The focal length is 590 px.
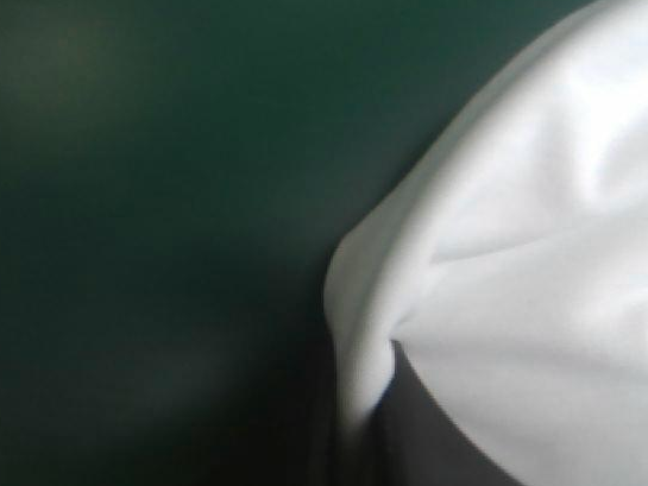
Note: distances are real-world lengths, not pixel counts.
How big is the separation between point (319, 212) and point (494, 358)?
1.98 inches

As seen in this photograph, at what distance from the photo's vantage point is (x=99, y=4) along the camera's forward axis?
0.418 ft

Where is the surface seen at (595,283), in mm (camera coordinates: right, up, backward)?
(61, -9, -131)

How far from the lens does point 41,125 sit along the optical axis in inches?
4.94

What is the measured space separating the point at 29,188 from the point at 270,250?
51 millimetres

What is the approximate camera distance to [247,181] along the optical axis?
13.0 centimetres

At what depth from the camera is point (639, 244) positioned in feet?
0.437

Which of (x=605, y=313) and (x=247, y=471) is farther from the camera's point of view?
(x=605, y=313)

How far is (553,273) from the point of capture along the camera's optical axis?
0.428ft

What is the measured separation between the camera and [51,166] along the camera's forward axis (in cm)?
12.5

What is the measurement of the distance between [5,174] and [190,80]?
1.68 inches

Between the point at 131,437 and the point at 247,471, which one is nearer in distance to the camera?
the point at 247,471

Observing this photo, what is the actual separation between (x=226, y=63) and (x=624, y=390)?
11.6cm

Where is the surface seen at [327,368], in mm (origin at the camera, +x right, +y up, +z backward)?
(1, -22, -104)

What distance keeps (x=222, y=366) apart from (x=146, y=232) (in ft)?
0.109

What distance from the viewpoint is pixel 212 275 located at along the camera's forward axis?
128 mm

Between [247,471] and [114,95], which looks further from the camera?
[114,95]

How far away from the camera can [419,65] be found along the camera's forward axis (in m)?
0.135

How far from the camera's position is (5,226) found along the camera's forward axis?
124 millimetres

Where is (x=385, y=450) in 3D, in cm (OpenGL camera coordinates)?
(0.9, -2.9, -8.2)
